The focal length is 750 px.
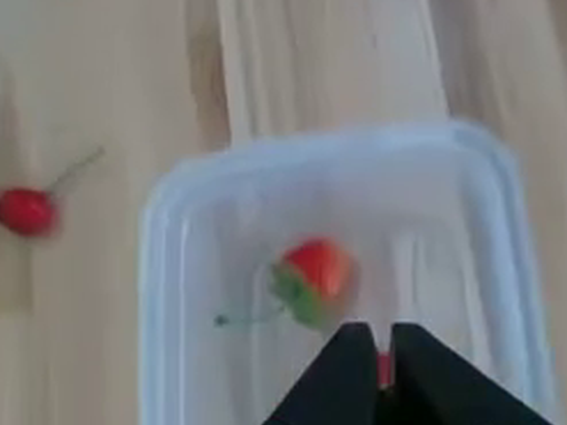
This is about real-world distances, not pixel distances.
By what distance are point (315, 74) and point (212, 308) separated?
0.103 m

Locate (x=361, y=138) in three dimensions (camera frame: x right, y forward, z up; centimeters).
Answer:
(2.5, 23.6, 2.3)

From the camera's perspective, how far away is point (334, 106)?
300 millimetres

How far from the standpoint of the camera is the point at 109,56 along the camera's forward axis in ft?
1.116

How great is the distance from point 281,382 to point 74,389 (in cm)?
8.8

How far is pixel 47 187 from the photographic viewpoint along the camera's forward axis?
33.2 cm

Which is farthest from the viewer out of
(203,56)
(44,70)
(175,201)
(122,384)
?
(44,70)

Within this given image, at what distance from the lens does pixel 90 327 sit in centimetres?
30.8

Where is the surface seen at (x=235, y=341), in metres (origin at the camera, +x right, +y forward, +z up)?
(-0.018, 0.286, -0.049)

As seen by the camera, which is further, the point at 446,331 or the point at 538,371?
the point at 446,331

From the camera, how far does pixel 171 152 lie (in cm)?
31.8

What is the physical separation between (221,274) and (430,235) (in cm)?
8.3

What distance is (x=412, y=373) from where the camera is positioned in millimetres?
87

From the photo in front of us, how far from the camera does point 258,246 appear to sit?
0.293 meters

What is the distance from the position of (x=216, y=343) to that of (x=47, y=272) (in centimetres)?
8.5

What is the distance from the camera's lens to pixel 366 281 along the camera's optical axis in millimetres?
277

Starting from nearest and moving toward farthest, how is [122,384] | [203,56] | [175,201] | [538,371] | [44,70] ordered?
[538,371], [175,201], [122,384], [203,56], [44,70]

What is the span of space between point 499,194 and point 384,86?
0.298ft

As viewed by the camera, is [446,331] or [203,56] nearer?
[446,331]

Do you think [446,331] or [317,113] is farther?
[317,113]

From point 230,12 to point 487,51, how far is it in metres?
0.112

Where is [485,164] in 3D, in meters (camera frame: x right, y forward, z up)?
(0.061, 0.223, 0.014)

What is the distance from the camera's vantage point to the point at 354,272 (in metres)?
0.279
